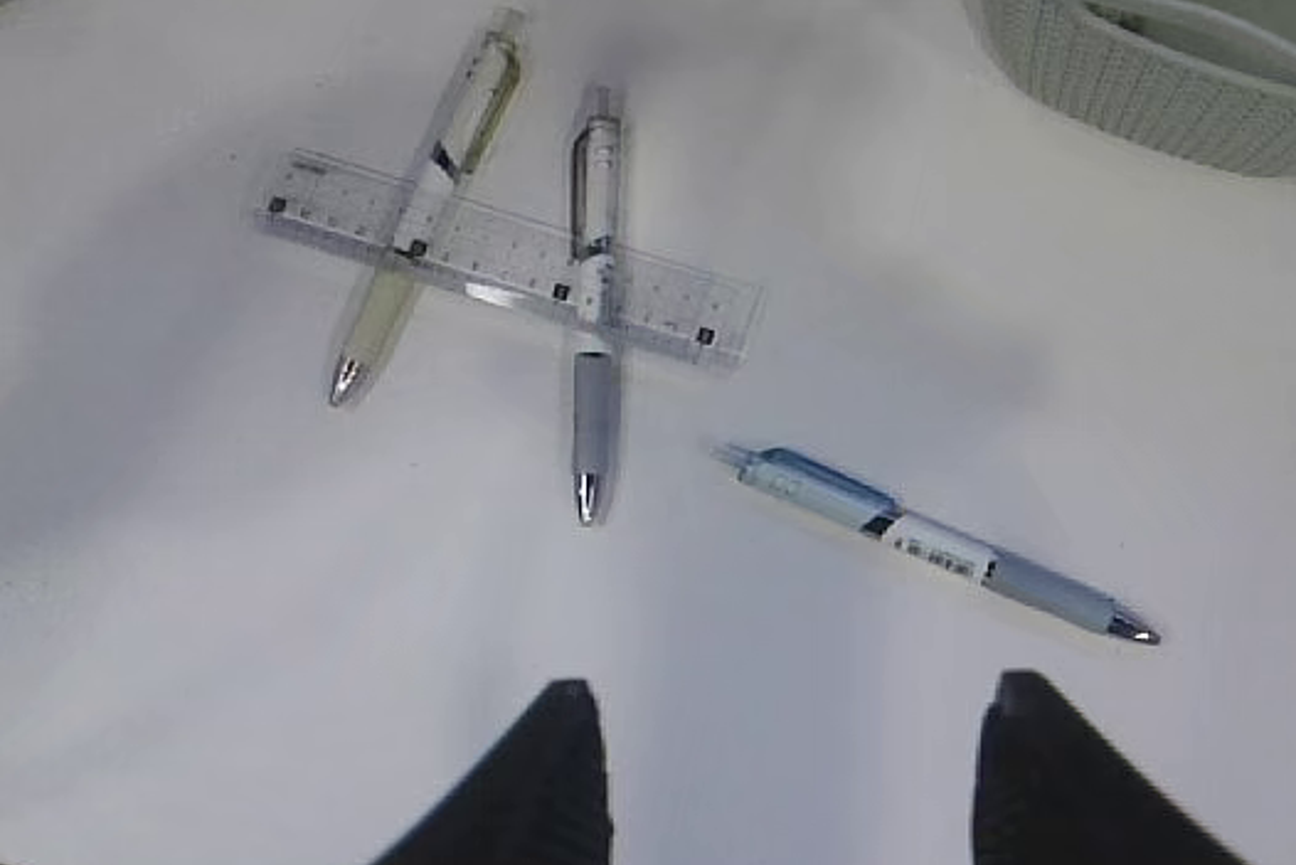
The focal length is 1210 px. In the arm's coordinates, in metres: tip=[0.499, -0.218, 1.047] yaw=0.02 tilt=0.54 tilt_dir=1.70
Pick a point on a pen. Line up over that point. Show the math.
Pen: pixel (806, 484)
Going straight down, the gripper lands at: (820, 623)
Gap right in the image ≈ -0.003 m
Gap up in the image ≈ 0.044 m
Image right, in the arm's axes = (cos(yaw), sin(yaw)) = (cos(0.02), sin(0.02)) = (1.000, 0.020)
Image up, in the arm's axes = (-sin(yaw), cos(yaw)) = (-0.020, 1.000)
Move = gap right · image right + gap up · image up = -0.003 · (1.000, 0.020) + 0.044 · (-0.020, 1.000) = (-0.004, 0.044) m
Goal = tip + move = (0.499, -0.218) + (-0.004, 0.044) = (0.495, -0.174) m
Length of the move = √((-0.004)² + 0.044²) = 0.044 m
Lined up to begin with (within 0.02 m)? 0.044 ≥ 0.02, so no
